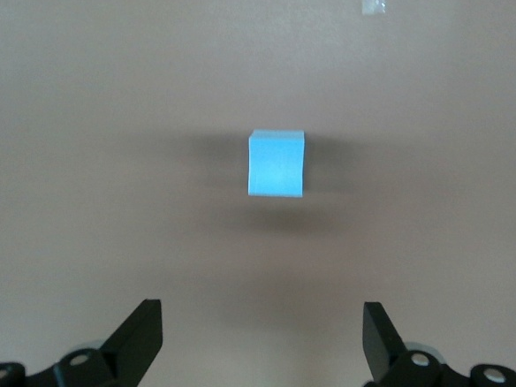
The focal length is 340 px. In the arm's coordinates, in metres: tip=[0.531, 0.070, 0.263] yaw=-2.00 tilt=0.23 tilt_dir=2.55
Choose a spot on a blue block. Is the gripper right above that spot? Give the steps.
Blue block: at (276, 163)
Spot straight below the gripper: (282, 179)
Gap right in the image ≈ -0.006 m
Gap up in the image ≈ 0.016 m
Image right, in the arm's axes = (cos(yaw), sin(yaw)) = (cos(-2.00), sin(-2.00)) = (-0.416, -0.909)
Image up, in the arm's axes = (-sin(yaw), cos(yaw)) = (0.909, -0.416)
Move = gap right × image right + gap up × image up = -0.006 × (-0.416, -0.909) + 0.016 × (0.909, -0.416) = (0.017, -0.001) m
New position = tip + move = (0.531, 0.070) + (0.017, -0.001) = (0.548, 0.069) m
Length of the move = √(0.017² + (-0.001)²) = 0.017 m
Lined up (within 0.02 m)? 0.017 < 0.02, so yes
